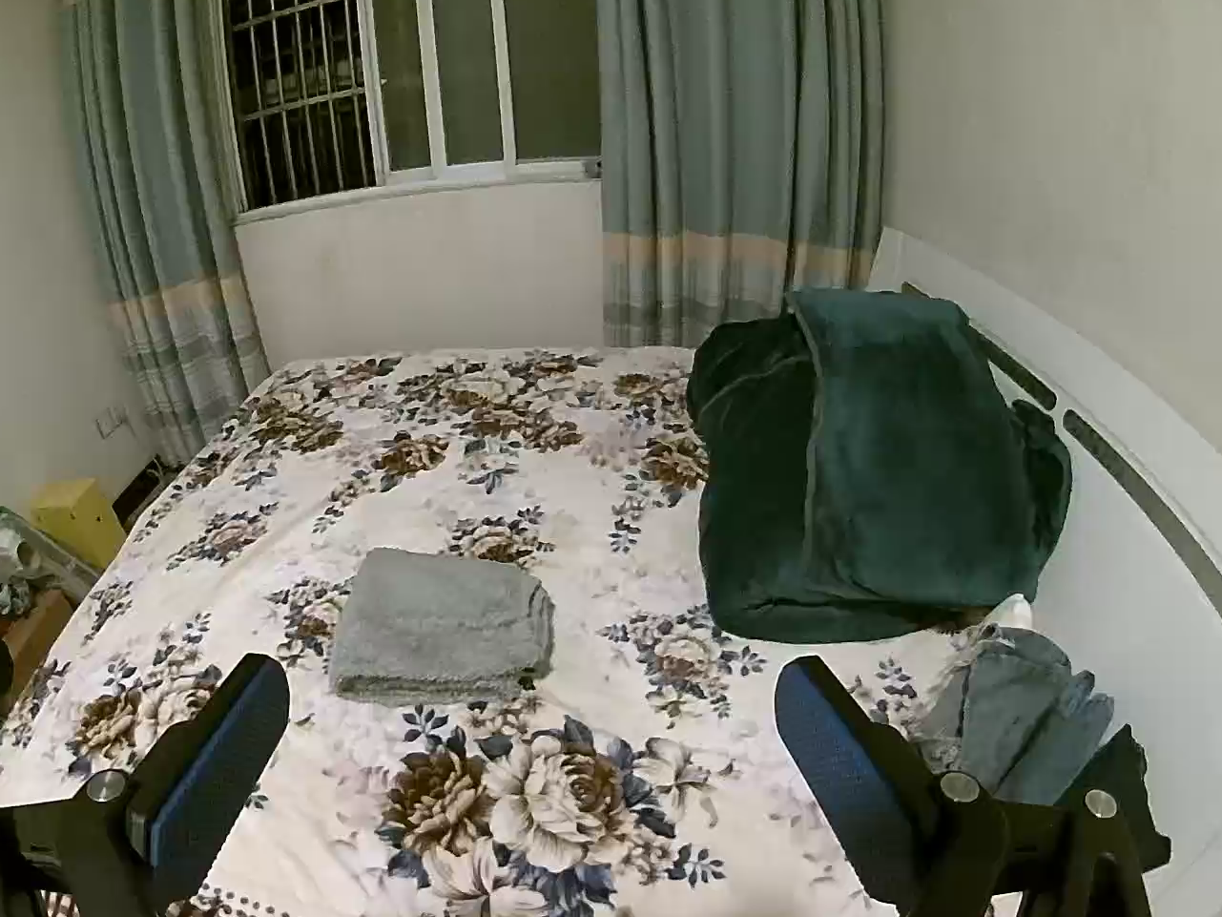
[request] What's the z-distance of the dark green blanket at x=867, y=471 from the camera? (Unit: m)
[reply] 0.764 m
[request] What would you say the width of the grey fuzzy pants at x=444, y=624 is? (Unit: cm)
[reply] 31.3 cm
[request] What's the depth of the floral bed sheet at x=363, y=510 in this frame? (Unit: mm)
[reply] 1136 mm
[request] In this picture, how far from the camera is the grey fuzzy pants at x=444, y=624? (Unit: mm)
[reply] 803 mm
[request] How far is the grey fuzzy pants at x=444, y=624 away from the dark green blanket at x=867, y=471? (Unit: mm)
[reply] 655 mm
